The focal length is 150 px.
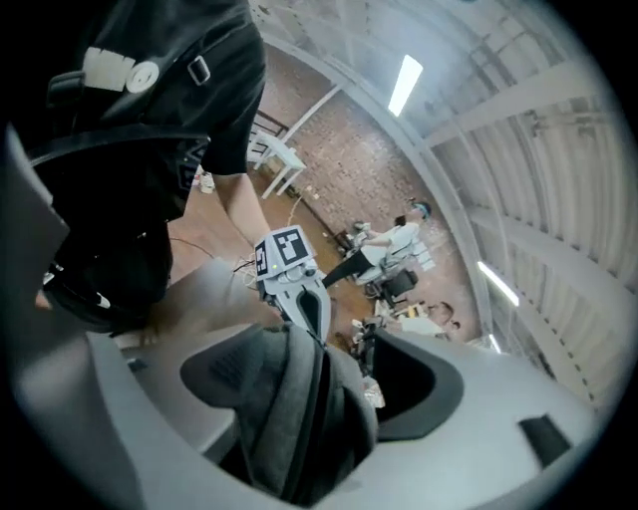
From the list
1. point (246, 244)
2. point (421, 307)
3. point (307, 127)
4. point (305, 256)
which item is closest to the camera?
point (305, 256)

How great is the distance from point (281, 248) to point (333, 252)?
2.919 meters

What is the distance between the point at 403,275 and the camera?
3.045 m

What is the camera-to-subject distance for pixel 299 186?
127.44 inches

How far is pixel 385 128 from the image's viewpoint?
227.2 centimetres

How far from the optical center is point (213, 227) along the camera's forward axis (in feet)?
4.604

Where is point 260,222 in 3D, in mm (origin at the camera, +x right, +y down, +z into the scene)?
(-142, -74, 357)

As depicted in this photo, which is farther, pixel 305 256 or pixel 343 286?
pixel 343 286

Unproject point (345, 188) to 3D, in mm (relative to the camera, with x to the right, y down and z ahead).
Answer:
(583, -1352, 3024)

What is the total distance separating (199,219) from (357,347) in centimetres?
249.6

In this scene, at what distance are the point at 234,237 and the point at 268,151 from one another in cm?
225.9

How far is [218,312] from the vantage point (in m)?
0.414

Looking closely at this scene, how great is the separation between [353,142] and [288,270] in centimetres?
333.3

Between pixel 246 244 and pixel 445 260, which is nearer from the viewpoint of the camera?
pixel 246 244

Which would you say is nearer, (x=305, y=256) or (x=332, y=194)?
(x=305, y=256)

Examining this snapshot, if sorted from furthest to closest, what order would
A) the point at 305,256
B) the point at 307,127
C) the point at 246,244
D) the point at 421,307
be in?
1. the point at 421,307
2. the point at 307,127
3. the point at 246,244
4. the point at 305,256

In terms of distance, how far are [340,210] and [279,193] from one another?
1351 mm

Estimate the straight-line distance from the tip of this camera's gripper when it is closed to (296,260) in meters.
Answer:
0.143

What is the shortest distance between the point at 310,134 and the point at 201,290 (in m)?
3.514

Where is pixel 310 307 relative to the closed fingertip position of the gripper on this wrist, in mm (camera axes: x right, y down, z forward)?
(-6, 47, 156)

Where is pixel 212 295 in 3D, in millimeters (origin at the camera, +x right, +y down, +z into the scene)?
(-346, 142, 427)

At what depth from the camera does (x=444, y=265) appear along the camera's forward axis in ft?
10.034

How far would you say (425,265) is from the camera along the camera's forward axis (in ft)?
10.543

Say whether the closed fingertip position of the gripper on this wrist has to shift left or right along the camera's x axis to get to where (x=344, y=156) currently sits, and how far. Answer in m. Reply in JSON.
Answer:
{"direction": "right", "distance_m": 0.550}

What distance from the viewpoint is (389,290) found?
3.155 metres

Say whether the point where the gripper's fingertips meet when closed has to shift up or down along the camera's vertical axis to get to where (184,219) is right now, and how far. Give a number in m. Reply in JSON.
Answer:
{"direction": "up", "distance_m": 0.376}

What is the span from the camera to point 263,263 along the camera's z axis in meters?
0.227
